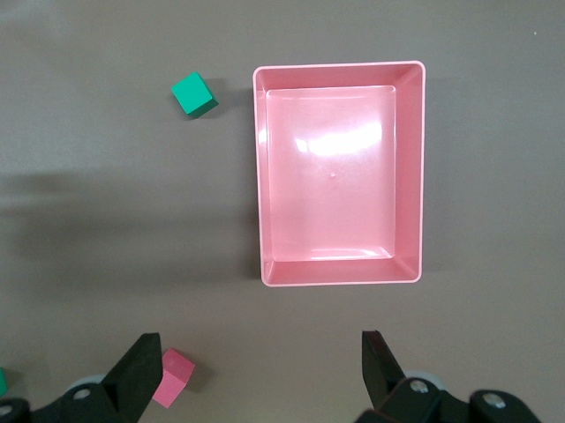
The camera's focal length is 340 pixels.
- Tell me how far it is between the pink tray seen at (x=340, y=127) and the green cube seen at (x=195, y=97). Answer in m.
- Looks like 0.240 m.
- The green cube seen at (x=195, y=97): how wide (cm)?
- Close to 5.0 cm.
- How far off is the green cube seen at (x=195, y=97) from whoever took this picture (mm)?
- It's about 530 mm away.
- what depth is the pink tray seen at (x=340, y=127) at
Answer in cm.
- Looks like 57.8 cm.
